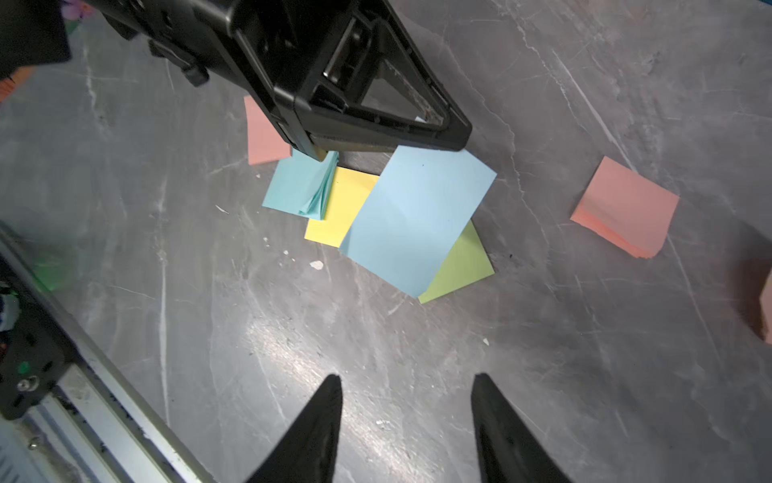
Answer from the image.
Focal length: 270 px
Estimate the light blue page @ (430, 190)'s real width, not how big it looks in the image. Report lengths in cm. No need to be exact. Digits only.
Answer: 5
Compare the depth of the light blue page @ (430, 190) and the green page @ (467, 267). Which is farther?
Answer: green page
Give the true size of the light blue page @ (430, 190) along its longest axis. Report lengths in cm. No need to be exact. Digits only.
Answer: 7
